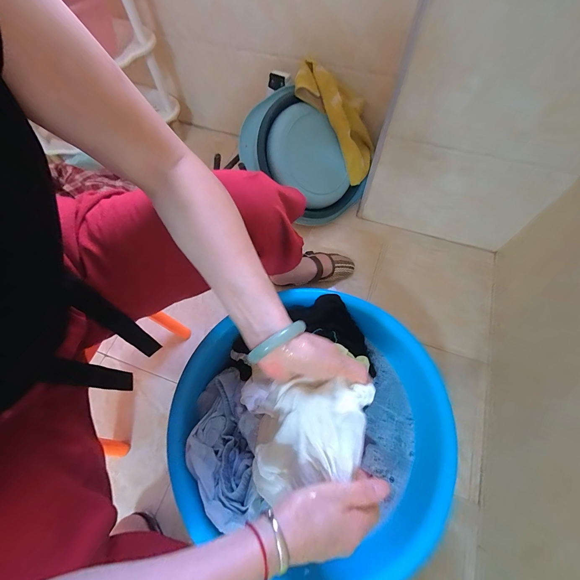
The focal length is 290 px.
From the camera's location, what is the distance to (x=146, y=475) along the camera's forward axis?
620 mm

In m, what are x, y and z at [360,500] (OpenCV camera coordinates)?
(0.069, 0.205, 0.281)

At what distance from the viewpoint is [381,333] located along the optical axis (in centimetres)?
59.2

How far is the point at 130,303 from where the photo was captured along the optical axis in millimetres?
427

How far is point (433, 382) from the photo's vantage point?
0.539 meters

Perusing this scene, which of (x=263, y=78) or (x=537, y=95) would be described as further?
(x=263, y=78)

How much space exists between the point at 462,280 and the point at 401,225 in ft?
0.779

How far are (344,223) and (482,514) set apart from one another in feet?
2.498

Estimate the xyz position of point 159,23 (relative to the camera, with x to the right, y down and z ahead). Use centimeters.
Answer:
(-37.6, -76.7, 82.8)

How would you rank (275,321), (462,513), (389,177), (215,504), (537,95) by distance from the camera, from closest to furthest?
1. (275,321)
2. (215,504)
3. (537,95)
4. (462,513)
5. (389,177)

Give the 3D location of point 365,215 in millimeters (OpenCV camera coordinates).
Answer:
(237, -236, 907)

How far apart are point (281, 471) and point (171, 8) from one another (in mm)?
1148

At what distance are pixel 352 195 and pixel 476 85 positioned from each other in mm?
414

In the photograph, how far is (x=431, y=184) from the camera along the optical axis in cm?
73.5

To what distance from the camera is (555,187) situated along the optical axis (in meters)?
0.633

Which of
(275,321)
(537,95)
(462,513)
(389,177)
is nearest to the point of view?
(275,321)

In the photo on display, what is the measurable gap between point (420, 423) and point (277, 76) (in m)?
0.916

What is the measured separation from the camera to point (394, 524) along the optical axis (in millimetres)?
499

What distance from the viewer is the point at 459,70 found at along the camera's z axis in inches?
19.57

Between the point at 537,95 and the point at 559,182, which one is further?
the point at 559,182

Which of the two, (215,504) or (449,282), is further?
(449,282)

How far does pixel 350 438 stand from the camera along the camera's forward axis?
30.0 centimetres

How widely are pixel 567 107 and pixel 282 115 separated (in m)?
0.594
